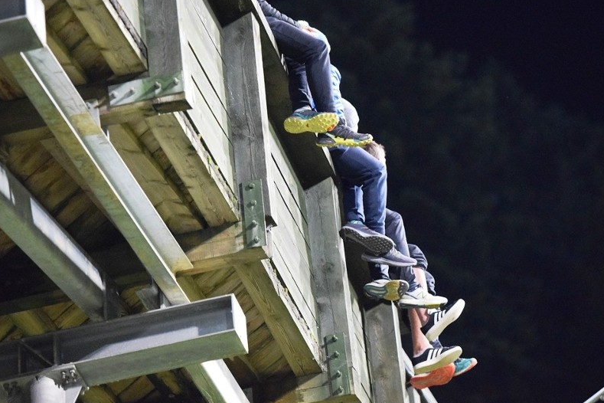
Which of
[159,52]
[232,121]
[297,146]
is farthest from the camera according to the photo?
[297,146]

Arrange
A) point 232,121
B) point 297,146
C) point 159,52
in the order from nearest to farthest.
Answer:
point 159,52 < point 232,121 < point 297,146

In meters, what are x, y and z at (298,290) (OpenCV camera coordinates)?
(-0.02, 0.52, 16.14)

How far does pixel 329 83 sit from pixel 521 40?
103ft

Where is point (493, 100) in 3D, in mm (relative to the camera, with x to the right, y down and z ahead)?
(3111, -1636, 45283)

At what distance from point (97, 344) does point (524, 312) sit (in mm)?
32546

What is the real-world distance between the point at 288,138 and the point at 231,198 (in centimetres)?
320

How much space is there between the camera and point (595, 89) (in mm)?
47034

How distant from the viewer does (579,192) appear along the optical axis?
4538cm

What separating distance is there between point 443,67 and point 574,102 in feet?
10.4

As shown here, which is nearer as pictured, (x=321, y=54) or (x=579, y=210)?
(x=321, y=54)

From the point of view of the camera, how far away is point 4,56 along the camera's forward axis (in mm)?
9969

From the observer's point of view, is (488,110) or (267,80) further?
(488,110)

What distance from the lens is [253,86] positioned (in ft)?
47.8

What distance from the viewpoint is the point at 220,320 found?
1247 centimetres

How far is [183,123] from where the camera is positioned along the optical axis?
1249 centimetres

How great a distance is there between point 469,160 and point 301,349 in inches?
1170

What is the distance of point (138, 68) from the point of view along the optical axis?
1195cm

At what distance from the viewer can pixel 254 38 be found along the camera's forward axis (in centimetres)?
1477

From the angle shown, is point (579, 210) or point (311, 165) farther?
point (579, 210)

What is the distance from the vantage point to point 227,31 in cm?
1491

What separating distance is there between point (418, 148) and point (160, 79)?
111 feet

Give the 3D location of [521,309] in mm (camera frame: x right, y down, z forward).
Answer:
(3529, 1740, 44751)
